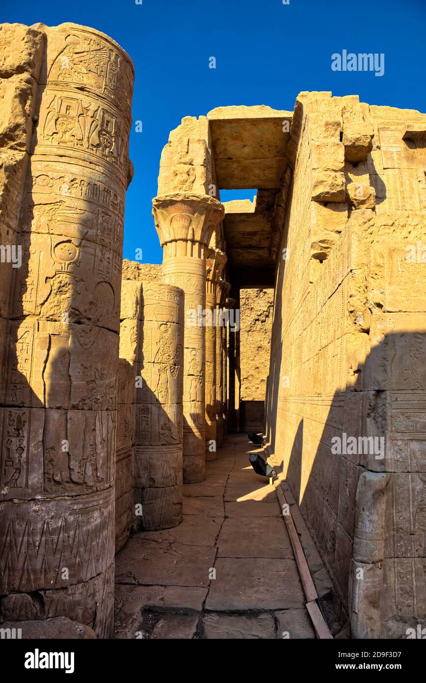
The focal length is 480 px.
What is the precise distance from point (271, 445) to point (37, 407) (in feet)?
37.4

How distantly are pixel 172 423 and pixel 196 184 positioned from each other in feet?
17.5

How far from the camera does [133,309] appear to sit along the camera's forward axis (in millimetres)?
6398

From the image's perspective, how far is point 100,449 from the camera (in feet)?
11.1

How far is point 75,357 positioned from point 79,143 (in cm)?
151

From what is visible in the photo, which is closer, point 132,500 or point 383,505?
point 383,505

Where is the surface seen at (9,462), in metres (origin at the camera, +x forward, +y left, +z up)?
(3.11, 1.32, -0.78)

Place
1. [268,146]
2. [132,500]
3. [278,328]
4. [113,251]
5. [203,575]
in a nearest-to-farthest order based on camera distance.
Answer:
[113,251] → [203,575] → [132,500] → [268,146] → [278,328]

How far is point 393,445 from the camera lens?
346 centimetres

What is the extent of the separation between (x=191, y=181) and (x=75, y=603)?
837 centimetres

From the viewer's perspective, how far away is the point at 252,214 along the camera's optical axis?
15406 mm

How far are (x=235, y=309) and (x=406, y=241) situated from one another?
16.4m

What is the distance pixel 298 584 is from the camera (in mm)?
4410

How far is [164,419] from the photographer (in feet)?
21.7

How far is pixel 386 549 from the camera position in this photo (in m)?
3.38

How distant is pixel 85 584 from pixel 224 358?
588 inches

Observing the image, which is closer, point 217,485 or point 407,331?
point 407,331

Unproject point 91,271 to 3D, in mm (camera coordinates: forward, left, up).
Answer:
(3387, 859, 491)

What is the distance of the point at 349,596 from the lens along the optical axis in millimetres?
3348

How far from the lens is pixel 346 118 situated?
26.6 feet

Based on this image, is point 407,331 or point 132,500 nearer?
point 407,331

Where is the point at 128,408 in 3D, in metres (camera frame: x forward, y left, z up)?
(6.02, 1.06, -0.84)

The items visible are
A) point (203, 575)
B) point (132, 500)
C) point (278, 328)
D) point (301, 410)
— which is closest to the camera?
point (203, 575)
